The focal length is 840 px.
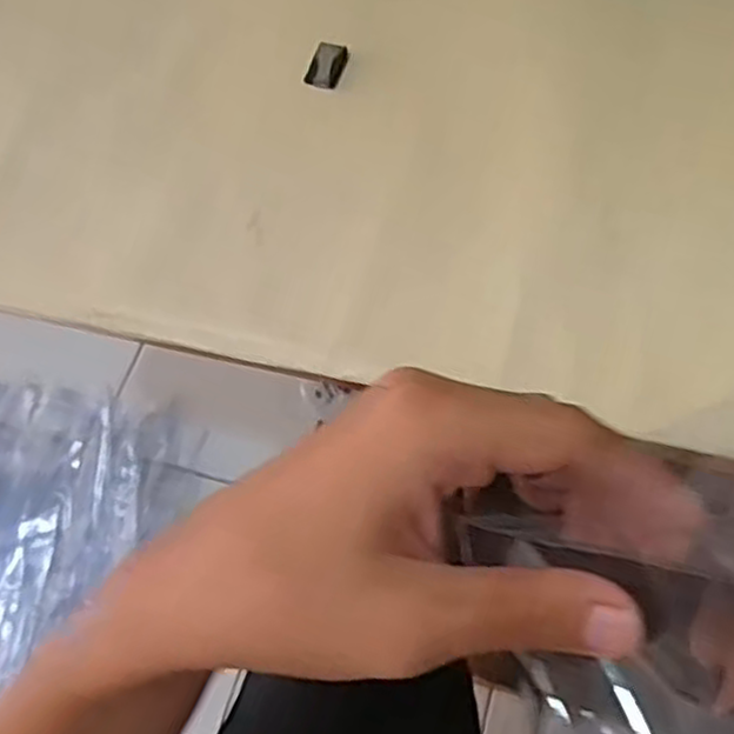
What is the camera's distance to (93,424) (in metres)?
1.228

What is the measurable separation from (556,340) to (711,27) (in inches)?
6.35

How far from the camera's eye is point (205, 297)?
0.323m

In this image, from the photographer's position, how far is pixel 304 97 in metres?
0.360

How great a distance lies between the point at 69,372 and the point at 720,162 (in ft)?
3.826

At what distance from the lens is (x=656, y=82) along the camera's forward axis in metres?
0.327

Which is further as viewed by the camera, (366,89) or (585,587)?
(366,89)

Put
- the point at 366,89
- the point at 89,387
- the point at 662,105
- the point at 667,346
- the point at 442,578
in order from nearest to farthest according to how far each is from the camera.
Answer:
the point at 442,578 < the point at 667,346 < the point at 662,105 < the point at 366,89 < the point at 89,387

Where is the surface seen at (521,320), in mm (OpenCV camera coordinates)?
(57, -17, 302)

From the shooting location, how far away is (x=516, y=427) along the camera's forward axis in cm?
20.2

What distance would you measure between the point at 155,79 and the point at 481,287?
0.177 m

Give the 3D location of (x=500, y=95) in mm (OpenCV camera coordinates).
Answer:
(56, -114, 342)

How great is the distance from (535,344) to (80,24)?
257 mm

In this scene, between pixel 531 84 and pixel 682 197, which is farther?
pixel 531 84

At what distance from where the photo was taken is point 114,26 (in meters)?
0.387

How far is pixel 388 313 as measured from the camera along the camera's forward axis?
311 mm

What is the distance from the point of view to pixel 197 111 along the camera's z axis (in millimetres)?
365

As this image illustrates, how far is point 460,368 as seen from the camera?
300 mm

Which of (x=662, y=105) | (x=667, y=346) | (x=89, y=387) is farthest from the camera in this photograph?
(x=89, y=387)

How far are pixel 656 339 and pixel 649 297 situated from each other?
0.017 metres

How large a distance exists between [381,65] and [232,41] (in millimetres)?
70

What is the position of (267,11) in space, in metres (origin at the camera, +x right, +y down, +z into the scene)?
(-0.044, -0.163, 0.383)

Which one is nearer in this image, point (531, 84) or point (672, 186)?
point (672, 186)
